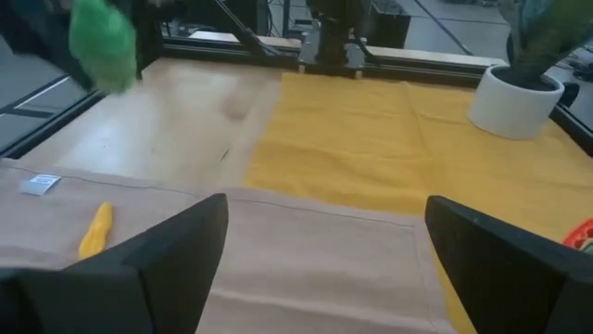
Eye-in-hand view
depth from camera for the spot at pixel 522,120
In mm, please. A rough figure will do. I'd estimate 409 mm.
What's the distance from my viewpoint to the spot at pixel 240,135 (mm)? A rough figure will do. Close to 403 mm.
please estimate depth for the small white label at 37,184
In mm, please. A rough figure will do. Somewhere near 309 mm.
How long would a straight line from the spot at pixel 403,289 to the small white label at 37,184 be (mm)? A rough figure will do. That's roughly 369 mm.
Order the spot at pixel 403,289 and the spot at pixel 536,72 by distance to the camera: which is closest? the spot at pixel 403,289
